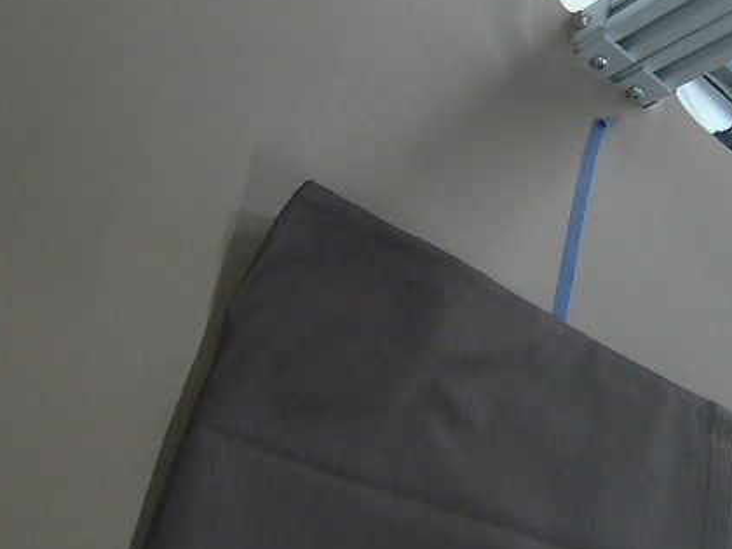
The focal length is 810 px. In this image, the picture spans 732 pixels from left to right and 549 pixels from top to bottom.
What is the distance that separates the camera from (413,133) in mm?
402

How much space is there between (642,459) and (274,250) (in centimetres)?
23.6

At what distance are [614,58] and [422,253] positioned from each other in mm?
188

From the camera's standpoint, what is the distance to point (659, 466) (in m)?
0.442

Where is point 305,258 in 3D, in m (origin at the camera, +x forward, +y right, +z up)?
(0.346, -0.026, 0.007)

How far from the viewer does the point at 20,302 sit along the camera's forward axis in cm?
27.9

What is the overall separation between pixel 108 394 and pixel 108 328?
24 mm

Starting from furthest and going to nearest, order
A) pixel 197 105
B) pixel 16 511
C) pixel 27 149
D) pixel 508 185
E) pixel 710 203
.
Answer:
pixel 710 203 > pixel 508 185 > pixel 197 105 > pixel 27 149 > pixel 16 511

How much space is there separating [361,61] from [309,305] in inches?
5.12

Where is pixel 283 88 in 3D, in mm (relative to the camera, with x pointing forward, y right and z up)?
(364, -37, 84)

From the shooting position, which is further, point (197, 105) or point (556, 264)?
point (556, 264)

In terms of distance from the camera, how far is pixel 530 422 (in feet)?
1.304

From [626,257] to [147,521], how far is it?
0.309 m

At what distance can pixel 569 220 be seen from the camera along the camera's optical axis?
1.478 ft

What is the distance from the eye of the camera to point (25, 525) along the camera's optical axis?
0.263 metres

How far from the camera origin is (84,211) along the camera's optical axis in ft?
0.982

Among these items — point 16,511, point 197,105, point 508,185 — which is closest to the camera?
point 16,511

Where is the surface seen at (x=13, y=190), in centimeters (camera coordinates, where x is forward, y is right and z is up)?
(28.7, -12.6, 3.0)

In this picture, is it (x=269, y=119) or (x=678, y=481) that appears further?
(x=678, y=481)

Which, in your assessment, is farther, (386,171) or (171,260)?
(386,171)

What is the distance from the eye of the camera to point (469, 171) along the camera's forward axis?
417 mm

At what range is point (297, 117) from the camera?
364 millimetres

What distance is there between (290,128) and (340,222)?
0.157 feet
